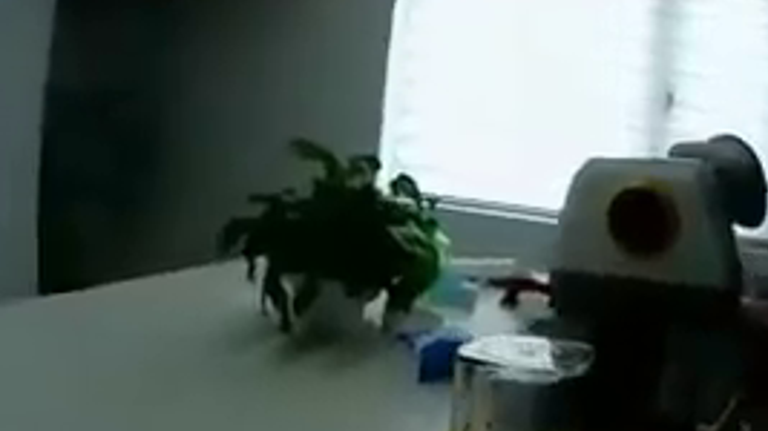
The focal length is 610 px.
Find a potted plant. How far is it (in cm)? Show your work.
Location: (346, 239)
Endpoints: (283, 189), (403, 309)
Size in the image = sqrt((403 - 283)**2 + (309 - 189)**2) = 170 px
Physical size ~ 31.9 cm
Distance from the camera = focal length * physical size / size in the image = 610 * 31.9 / 170 = 114.5 cm
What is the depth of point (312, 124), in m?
2.792
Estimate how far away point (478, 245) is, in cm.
260.9
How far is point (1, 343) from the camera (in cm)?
82.4
